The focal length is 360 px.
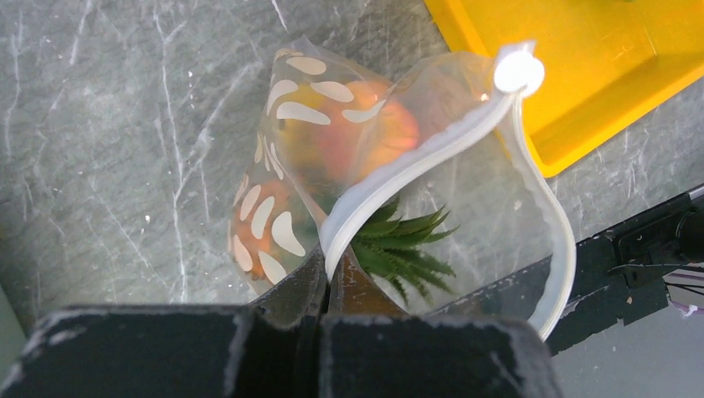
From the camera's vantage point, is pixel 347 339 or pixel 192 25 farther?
pixel 192 25

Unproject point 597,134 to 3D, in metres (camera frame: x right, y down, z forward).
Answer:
(0.236, -0.063, 0.346)

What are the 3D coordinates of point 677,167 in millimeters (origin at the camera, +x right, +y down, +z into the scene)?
(399, -38, 439)

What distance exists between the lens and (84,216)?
1.102 feet

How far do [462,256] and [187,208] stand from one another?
299 mm

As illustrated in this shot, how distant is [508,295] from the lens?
0.419 m

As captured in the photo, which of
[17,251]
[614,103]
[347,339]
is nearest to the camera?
[347,339]

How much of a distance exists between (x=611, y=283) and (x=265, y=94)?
455mm

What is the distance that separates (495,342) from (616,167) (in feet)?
1.630

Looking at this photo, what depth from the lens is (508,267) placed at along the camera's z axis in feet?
1.372

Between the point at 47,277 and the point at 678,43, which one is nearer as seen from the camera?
the point at 47,277

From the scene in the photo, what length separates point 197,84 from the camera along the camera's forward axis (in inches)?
13.47

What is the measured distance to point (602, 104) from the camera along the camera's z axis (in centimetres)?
38.6

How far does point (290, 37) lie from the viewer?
1.155 feet

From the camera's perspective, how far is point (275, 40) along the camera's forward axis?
35.0cm

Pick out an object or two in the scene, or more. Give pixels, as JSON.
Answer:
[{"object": "pineapple", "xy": [399, 244]}, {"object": "zipper", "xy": [399, 161]}, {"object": "peach", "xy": [366, 133]}]

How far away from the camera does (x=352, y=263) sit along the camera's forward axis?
0.111 metres

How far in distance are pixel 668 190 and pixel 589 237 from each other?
11.9cm
